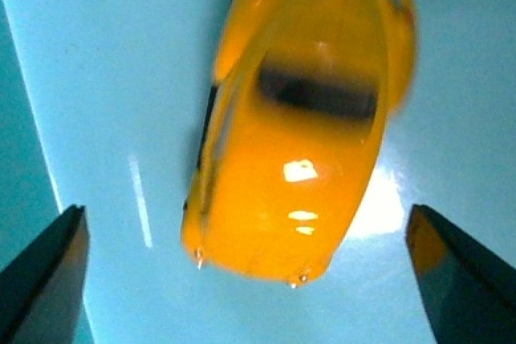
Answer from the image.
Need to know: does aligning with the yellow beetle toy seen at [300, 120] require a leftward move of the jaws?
no
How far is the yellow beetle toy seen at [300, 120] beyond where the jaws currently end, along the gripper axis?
Around 0.6 in to go.
